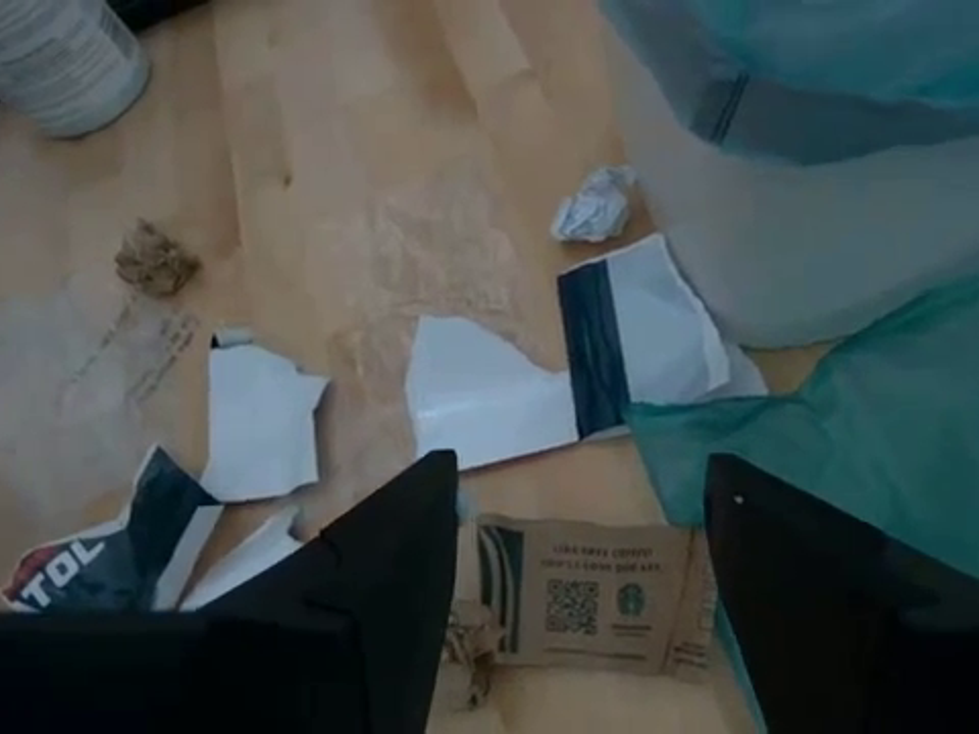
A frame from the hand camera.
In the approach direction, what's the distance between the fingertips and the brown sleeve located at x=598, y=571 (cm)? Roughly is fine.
14
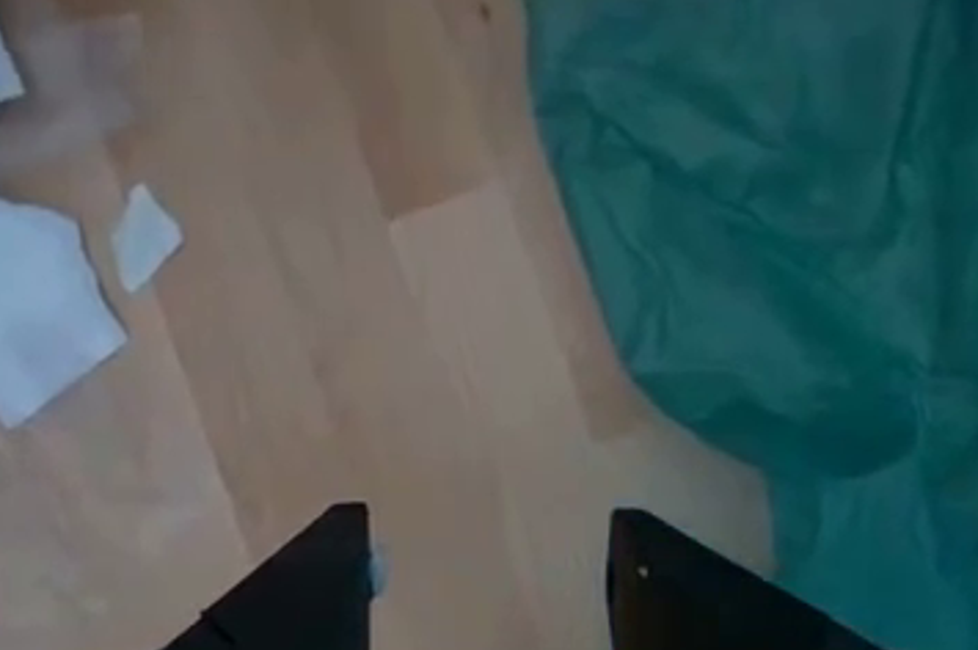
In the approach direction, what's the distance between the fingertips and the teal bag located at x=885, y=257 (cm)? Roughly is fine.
20
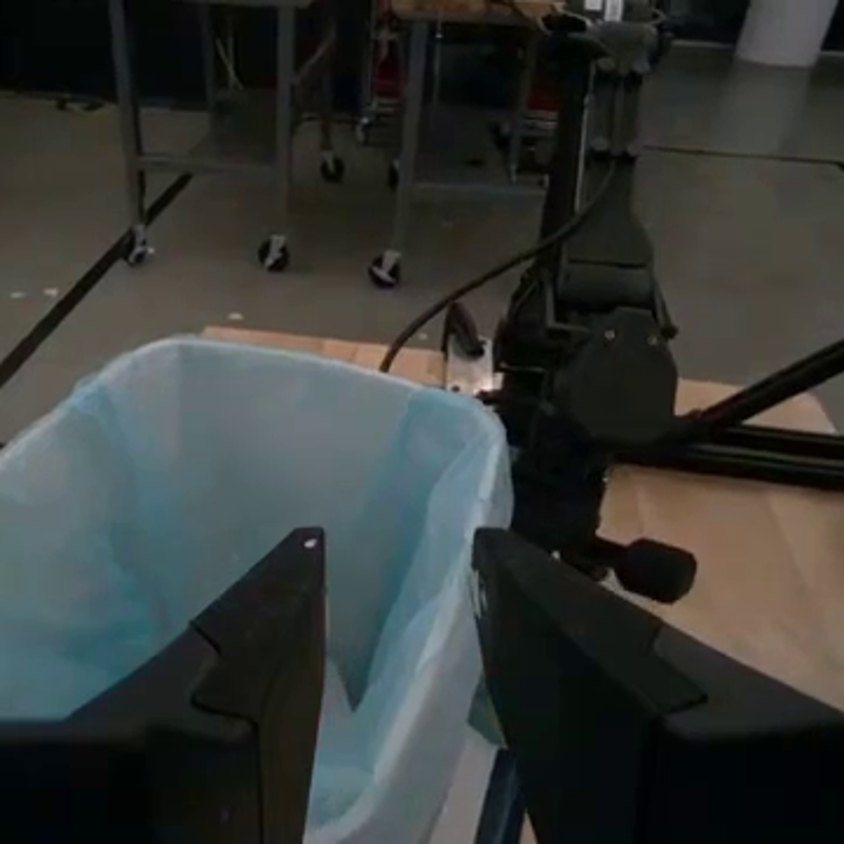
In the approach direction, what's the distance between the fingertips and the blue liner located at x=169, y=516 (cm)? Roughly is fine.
24
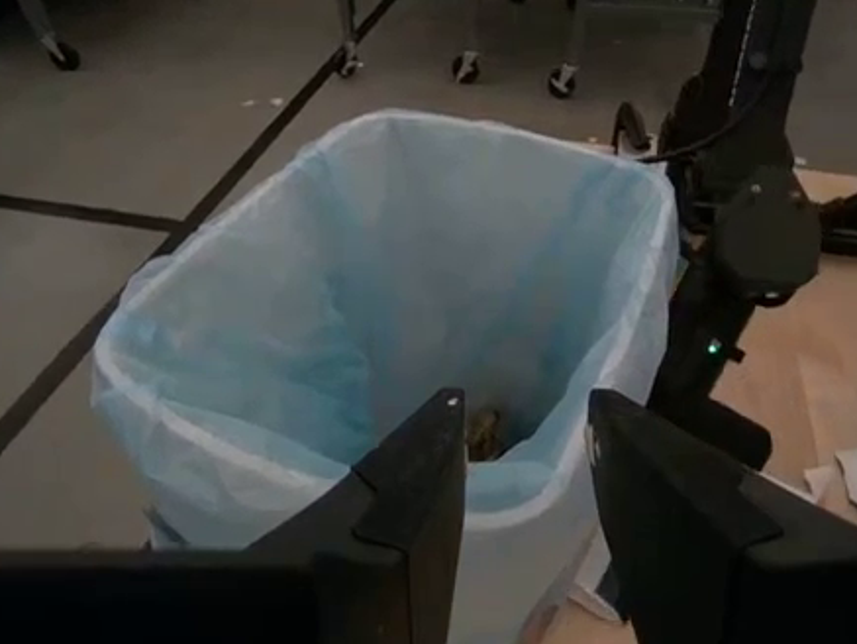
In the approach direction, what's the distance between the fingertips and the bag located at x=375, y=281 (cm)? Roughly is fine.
25
